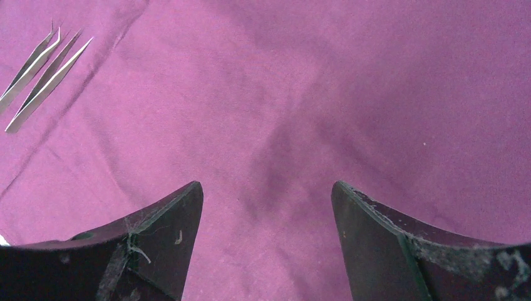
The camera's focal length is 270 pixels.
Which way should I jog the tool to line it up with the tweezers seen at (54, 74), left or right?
Left
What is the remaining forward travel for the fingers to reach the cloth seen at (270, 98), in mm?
101 mm
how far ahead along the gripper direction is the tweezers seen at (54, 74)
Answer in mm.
154 mm
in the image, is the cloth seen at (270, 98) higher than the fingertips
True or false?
True
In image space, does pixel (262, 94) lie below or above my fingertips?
Above
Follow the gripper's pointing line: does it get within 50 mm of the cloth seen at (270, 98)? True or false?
True
